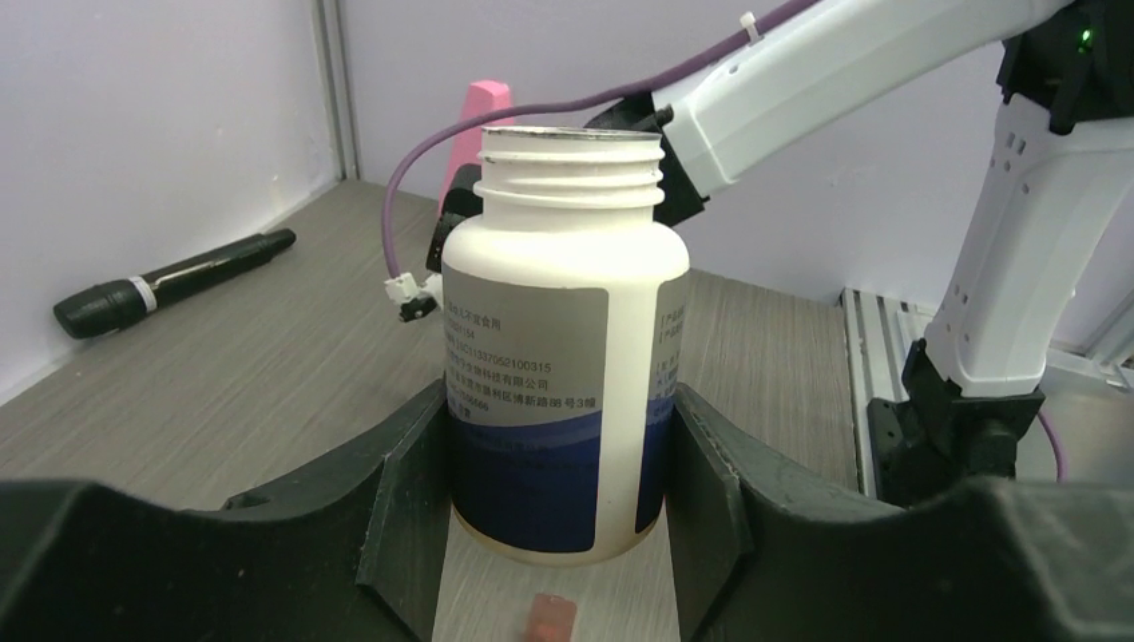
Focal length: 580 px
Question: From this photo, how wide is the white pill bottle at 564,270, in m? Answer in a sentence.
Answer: For the white pill bottle at 564,270, the width is 0.045 meters.

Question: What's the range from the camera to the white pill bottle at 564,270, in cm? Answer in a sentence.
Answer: The depth of the white pill bottle at 564,270 is 9.8 centimeters.

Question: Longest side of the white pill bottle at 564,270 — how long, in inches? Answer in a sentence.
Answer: The object referred to as the white pill bottle at 564,270 is roughly 3.2 inches long.

